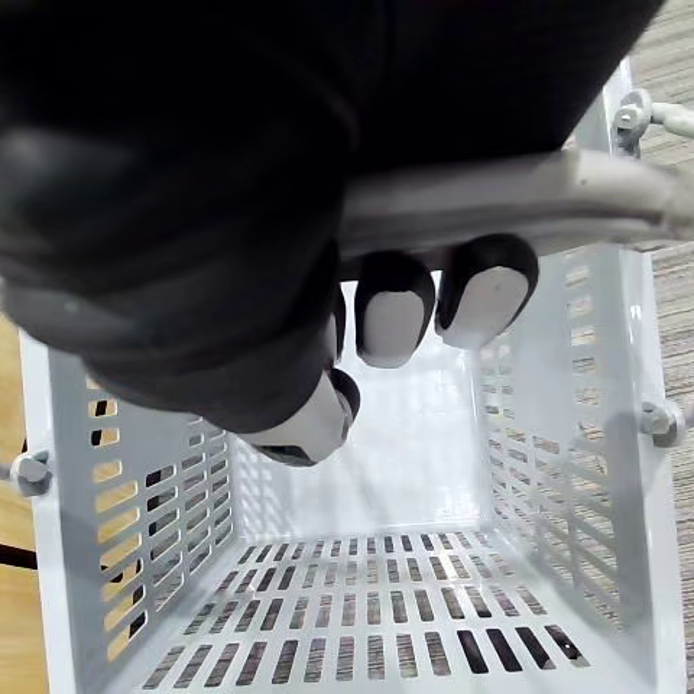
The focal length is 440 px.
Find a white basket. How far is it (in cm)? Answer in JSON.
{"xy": [483, 545], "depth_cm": 32.3}
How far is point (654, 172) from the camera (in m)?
0.07
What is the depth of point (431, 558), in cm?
31.4
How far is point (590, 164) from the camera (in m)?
0.07
